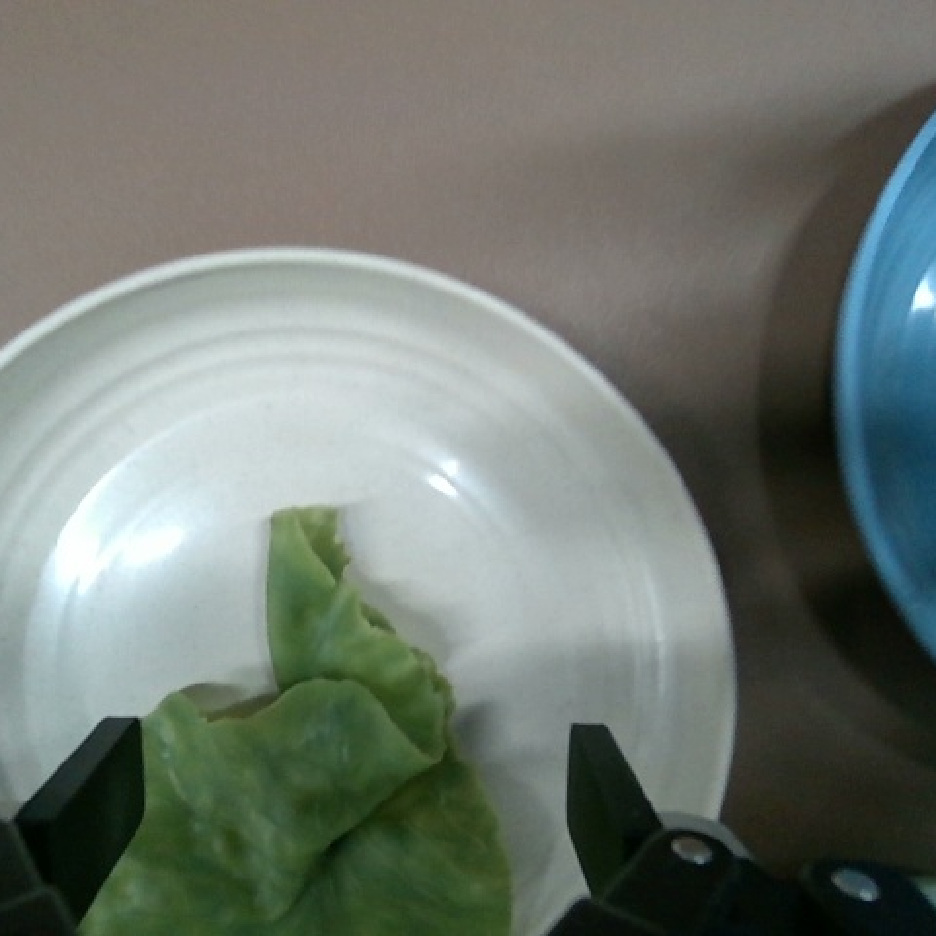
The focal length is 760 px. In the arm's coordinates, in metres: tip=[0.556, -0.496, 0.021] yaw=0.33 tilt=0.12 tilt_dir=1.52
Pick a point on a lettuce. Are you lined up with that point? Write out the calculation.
Lettuce: at (320, 779)
Where the gripper would land: (356, 759)
Offset right in the image: about -0.008 m
Offset up in the image: about -0.004 m
Image right, in the arm's axes = (cos(yaw), sin(yaw)) = (cos(0.33), sin(0.33)) = (0.946, 0.324)
Image up, in the arm's axes = (-sin(yaw), cos(yaw)) = (-0.324, 0.946)
Move = offset right * image right + offset up * image up = -0.008 * (0.946, 0.324) + (-0.004) * (-0.324, 0.946) = (-0.006, -0.006) m
New position = tip + move = (0.556, -0.496) + (-0.006, -0.006) = (0.550, -0.502) m
Length of the move = sqrt((-0.006)^2 + (-0.006)^2) = 0.008 m
Lined up (within 0.02 m)? 0.008 < 0.02, so yes
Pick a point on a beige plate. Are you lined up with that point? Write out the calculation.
Beige plate: at (166, 449)
Where the gripper would land: (356, 759)
Offset right in the image: about -0.045 m
Offset up in the image: about 0.070 m
Image right, in the arm's axes = (cos(yaw), sin(yaw)) = (cos(0.33), sin(0.33)) = (0.946, 0.324)
Image up, in the arm's axes = (-sin(yaw), cos(yaw)) = (-0.324, 0.946)
Move = offset right * image right + offset up * image up = -0.045 * (0.946, 0.324) + 0.070 * (-0.324, 0.946) = (-0.065, 0.052) m
New position = tip + move = (0.556, -0.496) + (-0.065, 0.052) = (0.491, -0.444) m
Length of the move = sqrt((-0.065)^2 + 0.052^2) = 0.083 m
Lined up (within 0.02 m)? 0.083 >= 0.02, so no
